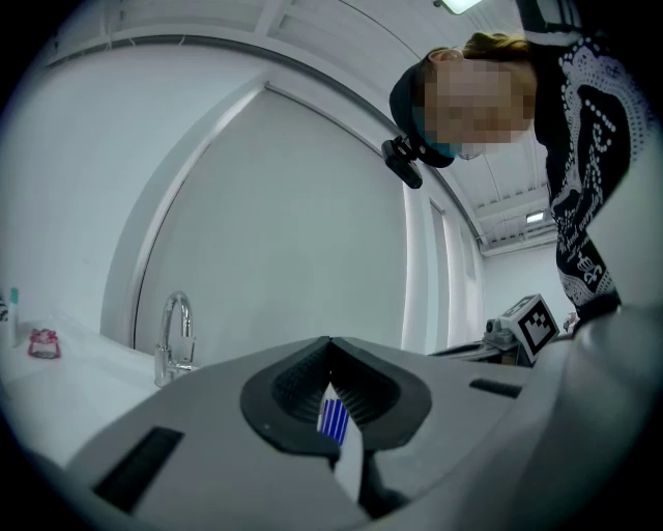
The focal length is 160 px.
[request] The spot at pixel (324, 135) and the spot at pixel (321, 302): which of them is farther from the lens?
[reply] the spot at pixel (324, 135)
[request] Say the depth of the spot at pixel (454, 174).
[reply] 163.0 centimetres
[request] So how far away from us is the spot at pixel (315, 120) in this picture?
[reply] 98.7 centimetres
